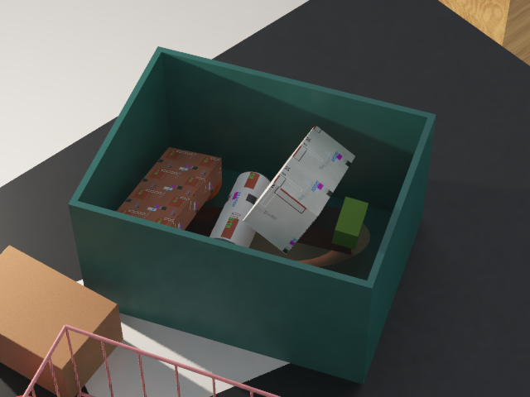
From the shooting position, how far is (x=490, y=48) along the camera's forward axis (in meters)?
2.194

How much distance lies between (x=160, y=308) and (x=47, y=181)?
320mm

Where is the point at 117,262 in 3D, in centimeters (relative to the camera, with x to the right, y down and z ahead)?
(-19.4, 8.4, 177.7)

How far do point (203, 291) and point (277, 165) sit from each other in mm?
299

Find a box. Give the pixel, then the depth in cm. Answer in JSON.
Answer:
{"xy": [300, 189], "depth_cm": 169.8}

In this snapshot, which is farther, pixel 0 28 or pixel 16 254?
pixel 0 28

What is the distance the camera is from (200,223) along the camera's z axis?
195.6 cm

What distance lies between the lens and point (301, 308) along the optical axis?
1.712m

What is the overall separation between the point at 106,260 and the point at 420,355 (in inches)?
17.32

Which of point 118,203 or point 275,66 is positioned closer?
point 118,203

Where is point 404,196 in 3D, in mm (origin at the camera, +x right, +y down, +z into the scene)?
(177, -3, 1716)

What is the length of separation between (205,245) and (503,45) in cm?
140.3

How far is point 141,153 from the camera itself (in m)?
1.913

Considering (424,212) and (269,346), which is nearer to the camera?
(269,346)

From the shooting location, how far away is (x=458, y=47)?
7.205ft

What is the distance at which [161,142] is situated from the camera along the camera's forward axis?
6.538 feet

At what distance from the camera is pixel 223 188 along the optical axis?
200.9 centimetres

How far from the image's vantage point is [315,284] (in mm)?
1660
